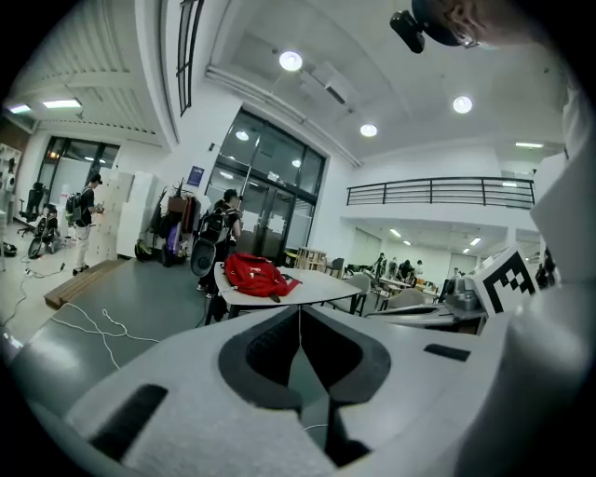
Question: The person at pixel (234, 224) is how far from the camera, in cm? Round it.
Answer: 167 cm

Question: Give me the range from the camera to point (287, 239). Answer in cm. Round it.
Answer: 436 cm

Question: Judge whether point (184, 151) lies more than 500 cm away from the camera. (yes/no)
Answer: no

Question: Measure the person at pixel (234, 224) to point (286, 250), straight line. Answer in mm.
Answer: 2784 mm

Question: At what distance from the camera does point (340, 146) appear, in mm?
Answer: 4238 mm

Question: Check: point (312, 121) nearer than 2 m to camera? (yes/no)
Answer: no

